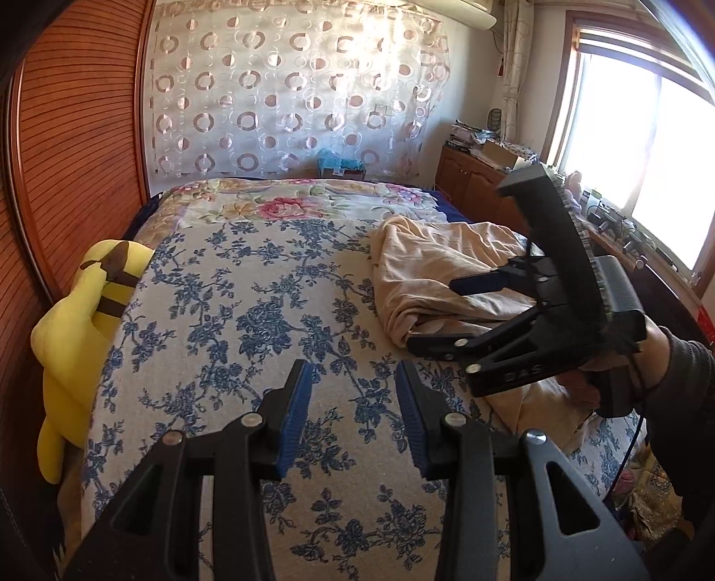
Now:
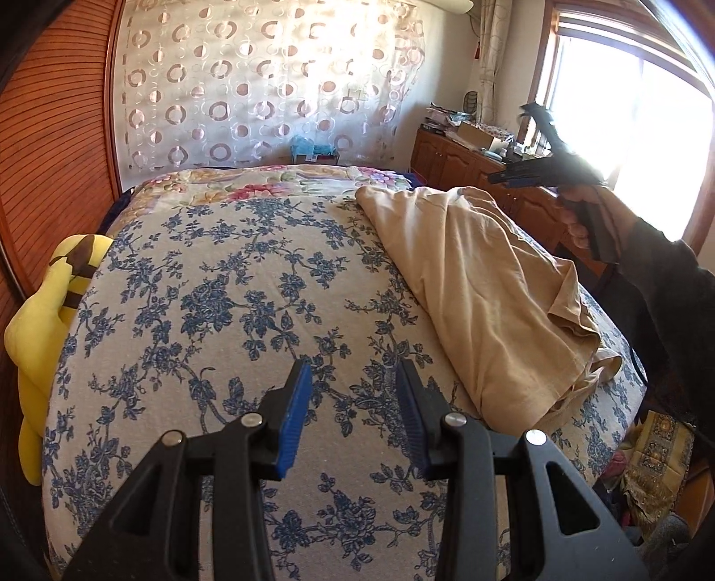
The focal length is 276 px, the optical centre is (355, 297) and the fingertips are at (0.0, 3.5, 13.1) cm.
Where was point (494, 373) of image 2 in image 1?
[531, 403]
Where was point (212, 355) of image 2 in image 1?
[274, 377]
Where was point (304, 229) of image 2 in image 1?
[351, 254]
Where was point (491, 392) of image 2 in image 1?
[526, 420]
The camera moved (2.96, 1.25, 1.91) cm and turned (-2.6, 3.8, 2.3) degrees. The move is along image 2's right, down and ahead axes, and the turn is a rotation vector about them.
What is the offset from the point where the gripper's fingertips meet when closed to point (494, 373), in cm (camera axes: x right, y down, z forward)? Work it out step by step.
In image 1: (531, 403)
Lens distortion: too large to triangulate
Depth ≈ 16.9 cm
Right of the camera ≈ 9.7 cm
Down from the camera ≈ 5.3 cm
Offset = (right, down, depth) − fingertips = (9.7, 5.3, 16.9) − (0.0, 3.5, 13.1) = (9.7, 1.8, 3.8) cm
Between the fingers? no
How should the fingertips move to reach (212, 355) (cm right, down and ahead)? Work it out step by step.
In image 1: (274, 377)
Lens distortion: too large to triangulate
Depth ≈ 17.4 cm
Right of the camera ≈ -10.1 cm
Down from the camera ≈ 4.1 cm
Offset = (right, down, depth) − fingertips = (-10.1, 4.1, 17.4) − (0.0, 3.5, 13.1) = (-10.1, 0.6, 4.3) cm
Between the fingers? no
